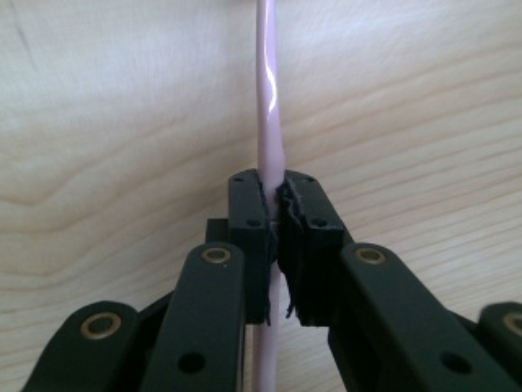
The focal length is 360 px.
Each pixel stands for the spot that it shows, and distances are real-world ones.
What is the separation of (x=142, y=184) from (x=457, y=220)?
0.120m

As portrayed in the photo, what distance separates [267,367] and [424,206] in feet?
0.275

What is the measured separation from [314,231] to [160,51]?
3.02 inches

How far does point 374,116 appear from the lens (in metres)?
0.129

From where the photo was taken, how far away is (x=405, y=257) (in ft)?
0.463

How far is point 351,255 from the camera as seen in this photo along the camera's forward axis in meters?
0.075

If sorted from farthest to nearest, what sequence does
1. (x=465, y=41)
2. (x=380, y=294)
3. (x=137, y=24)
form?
(x=465, y=41) > (x=137, y=24) > (x=380, y=294)

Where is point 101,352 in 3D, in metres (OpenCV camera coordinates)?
(-0.024, 0.024, 0.052)

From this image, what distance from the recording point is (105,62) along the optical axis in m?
0.108

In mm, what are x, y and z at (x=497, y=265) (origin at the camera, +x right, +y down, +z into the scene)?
(96, 28, 150)

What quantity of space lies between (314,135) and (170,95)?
0.167ft

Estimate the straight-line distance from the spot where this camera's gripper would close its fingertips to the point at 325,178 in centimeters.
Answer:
2.9

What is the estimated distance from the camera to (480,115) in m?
0.138

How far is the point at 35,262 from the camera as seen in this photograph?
11.3cm

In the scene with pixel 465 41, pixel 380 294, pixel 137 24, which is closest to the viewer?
pixel 380 294

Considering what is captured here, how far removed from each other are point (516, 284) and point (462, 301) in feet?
0.081

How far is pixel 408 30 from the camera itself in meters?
0.127

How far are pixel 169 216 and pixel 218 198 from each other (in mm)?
18

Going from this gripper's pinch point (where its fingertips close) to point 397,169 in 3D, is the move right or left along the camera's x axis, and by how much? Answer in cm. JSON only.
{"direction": "right", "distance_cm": 4.8}

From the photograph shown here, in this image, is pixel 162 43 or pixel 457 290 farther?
pixel 457 290

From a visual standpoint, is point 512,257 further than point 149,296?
Yes

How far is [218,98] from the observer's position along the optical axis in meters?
0.117

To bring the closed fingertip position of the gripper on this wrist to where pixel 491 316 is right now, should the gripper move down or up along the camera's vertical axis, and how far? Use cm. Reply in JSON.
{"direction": "down", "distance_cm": 1.8}

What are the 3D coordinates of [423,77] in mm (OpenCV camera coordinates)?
(58, -42, 131)

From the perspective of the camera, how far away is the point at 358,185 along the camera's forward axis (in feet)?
0.435

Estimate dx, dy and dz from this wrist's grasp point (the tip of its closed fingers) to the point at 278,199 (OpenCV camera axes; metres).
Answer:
(0.003, -0.001, -0.012)
